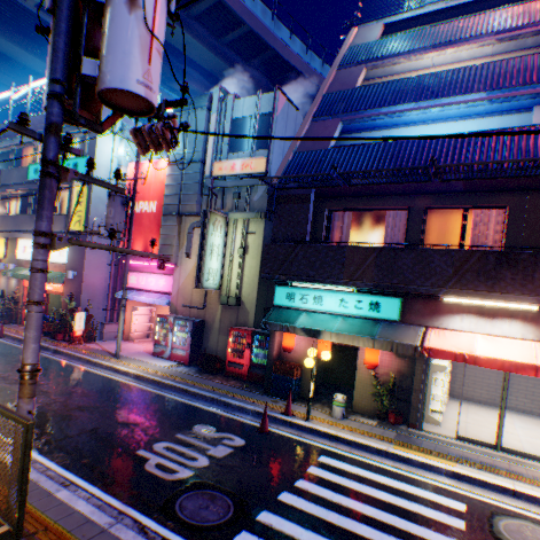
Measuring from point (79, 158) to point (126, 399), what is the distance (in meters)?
14.5

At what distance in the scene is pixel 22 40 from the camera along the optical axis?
36.1 metres

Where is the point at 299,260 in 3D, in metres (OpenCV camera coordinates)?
(0.94, -0.26, 12.02)

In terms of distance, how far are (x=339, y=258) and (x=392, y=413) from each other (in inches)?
201

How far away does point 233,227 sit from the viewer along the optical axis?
55.4 ft

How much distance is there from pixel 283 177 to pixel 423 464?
8680 mm

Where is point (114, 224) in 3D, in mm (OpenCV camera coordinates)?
(-6594, -1884, 15349)

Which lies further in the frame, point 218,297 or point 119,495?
point 218,297

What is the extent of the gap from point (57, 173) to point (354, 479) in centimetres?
824

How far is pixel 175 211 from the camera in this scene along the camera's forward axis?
18145 millimetres

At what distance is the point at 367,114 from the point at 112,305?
16.2 m

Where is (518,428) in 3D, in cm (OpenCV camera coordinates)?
(859, 552, 1273)

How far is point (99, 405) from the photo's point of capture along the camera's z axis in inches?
417

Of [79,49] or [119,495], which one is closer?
[79,49]

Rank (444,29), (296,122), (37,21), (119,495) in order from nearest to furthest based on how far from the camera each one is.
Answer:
(119,495)
(444,29)
(296,122)
(37,21)

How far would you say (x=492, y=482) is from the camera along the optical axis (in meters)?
8.29

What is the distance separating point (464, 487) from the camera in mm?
8242

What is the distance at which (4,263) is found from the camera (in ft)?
75.9

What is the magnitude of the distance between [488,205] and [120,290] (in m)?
18.4

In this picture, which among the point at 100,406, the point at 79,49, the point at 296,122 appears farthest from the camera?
the point at 296,122

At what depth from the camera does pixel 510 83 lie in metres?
11.9

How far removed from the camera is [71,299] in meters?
18.6

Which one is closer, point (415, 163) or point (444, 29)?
point (415, 163)
